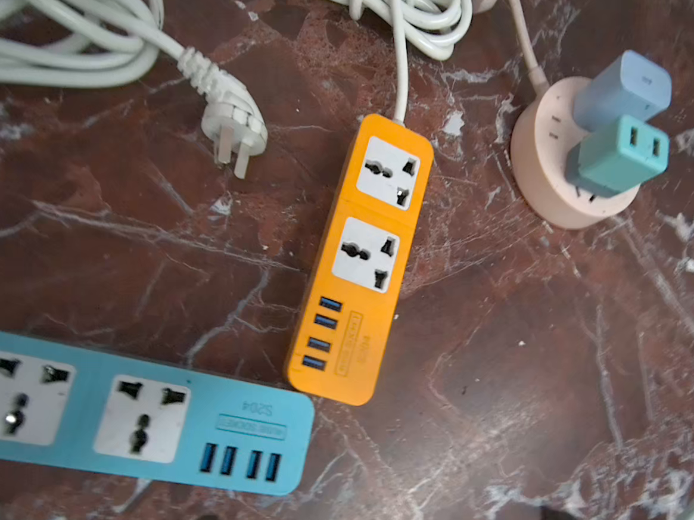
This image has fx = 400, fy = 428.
Query: Is the orange power strip @ <356, 278> narrow enough for gripper fingers that max out at 10 centimetres?
A) No B) Yes
Result: B
Query: Imagine someone sliding the teal plug @ <618, 156> over to the blue power strip @ <30, 400>. Right or left, in the image?
A) left B) right
Result: A
Query: Imagine someone sliding the blue power strip @ <30, 400> over to the orange power strip @ <356, 278>. Right or left, in the image?
A) right B) left
Result: A
Query: Against the orange power strip @ <356, 278>, is the teal plug @ <618, 156> down or up in the picture?
A) down B) up
Result: B
